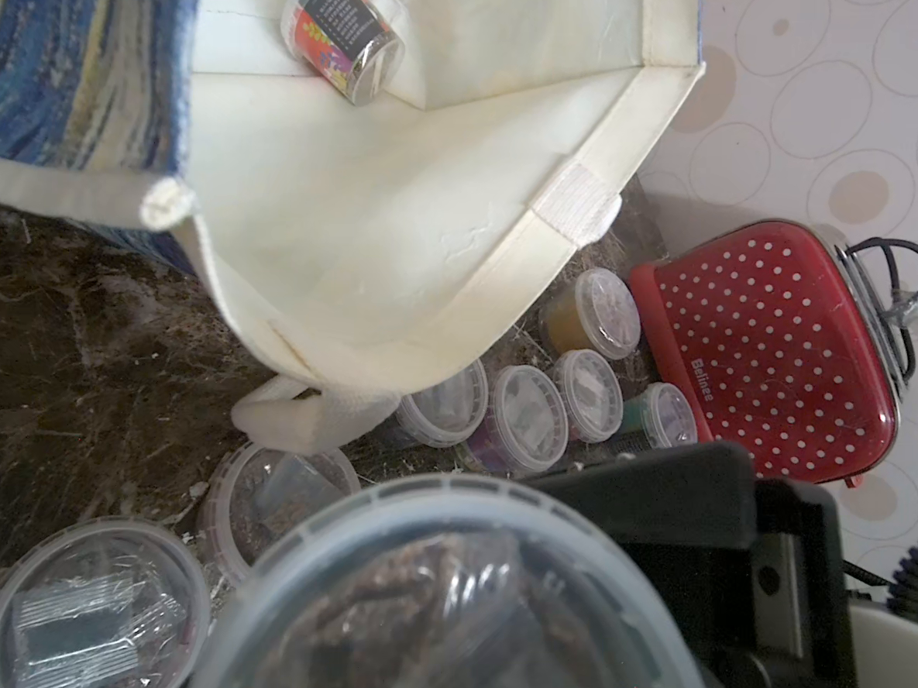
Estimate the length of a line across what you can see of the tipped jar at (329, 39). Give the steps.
Actual size ≈ 6.3 cm
Endpoints: (299, 60), (375, 9)
Size in the image = √((375 − 299)² + (60 − 9)²) = 92 px
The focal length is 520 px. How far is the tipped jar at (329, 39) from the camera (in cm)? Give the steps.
Depth = focal length × actual size / size in the image = 520 × 6.3 / 92 = 35.6 cm
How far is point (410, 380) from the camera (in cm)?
19.3
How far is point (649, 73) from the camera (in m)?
0.283
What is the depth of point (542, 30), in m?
0.329
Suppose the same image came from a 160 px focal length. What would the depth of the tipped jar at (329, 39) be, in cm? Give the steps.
Depth = focal length × actual size / size in the image = 160 × 6.3 / 92 = 11.0 cm
